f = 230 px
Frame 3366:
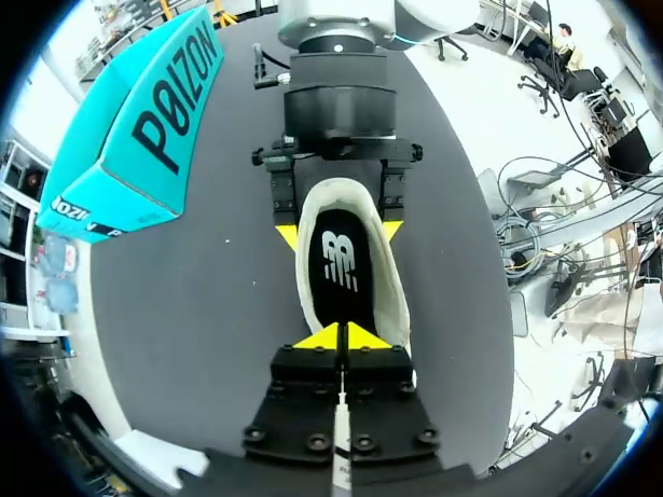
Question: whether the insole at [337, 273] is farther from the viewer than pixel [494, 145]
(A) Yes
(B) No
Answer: (B)

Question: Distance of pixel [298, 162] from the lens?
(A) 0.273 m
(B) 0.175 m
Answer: (A)

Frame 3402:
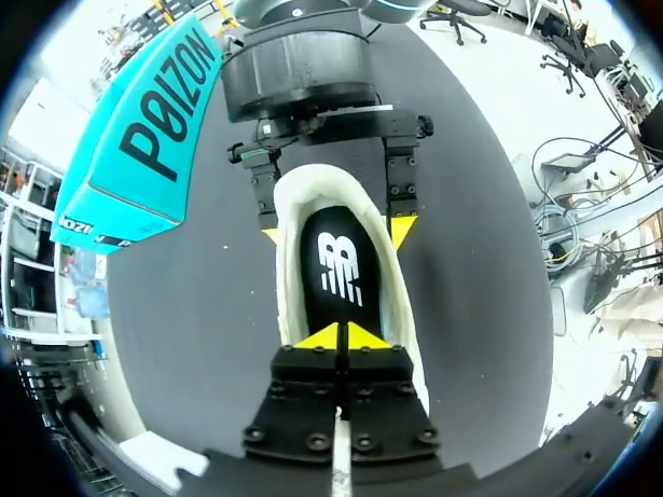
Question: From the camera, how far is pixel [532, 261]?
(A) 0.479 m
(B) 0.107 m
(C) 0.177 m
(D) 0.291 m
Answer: (C)

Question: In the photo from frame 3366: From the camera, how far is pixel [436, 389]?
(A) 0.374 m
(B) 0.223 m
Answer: (B)

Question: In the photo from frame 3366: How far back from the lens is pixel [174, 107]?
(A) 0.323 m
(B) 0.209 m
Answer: (B)

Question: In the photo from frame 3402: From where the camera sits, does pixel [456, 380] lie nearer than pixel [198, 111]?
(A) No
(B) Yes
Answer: (B)

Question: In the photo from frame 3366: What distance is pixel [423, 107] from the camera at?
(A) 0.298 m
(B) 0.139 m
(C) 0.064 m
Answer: (A)

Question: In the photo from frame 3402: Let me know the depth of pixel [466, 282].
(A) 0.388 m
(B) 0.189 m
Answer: (B)

